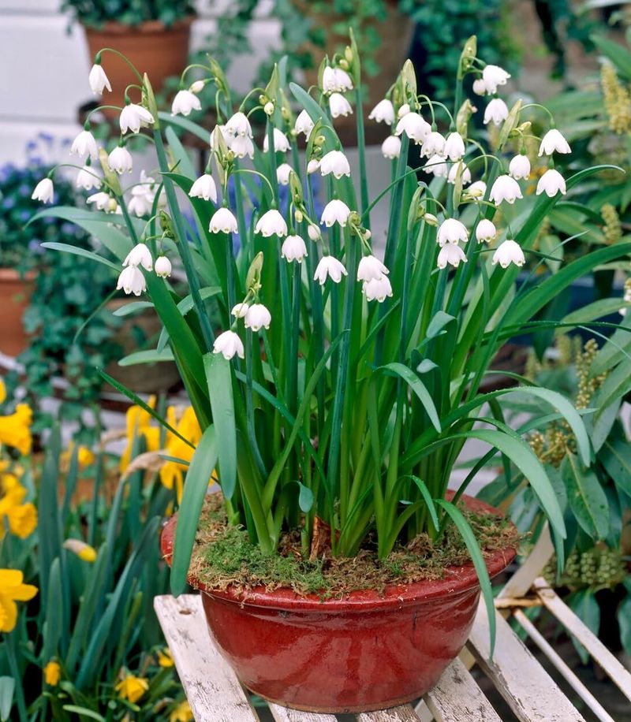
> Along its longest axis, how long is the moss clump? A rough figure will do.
Approximately 0.3 meters.
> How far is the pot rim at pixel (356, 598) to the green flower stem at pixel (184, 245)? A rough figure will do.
Approximately 0.3 meters.
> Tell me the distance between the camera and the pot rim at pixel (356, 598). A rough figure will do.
Approximately 1.3 meters.
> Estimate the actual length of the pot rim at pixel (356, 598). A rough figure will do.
Approximately 0.3 meters.
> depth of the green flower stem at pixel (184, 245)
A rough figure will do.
Approximately 1.3 meters.
